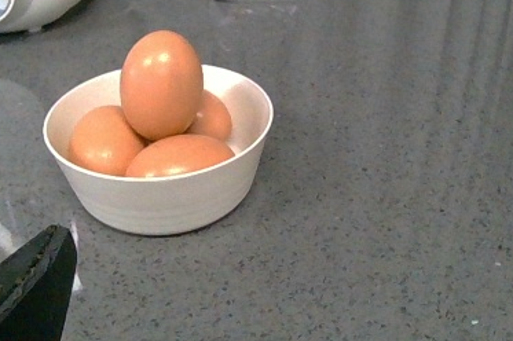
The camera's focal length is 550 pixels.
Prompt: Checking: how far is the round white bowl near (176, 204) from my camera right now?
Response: 9.8 in or so.

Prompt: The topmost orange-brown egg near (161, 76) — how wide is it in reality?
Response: Around 1.6 in across.

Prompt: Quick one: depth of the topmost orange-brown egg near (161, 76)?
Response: 10.3 in.

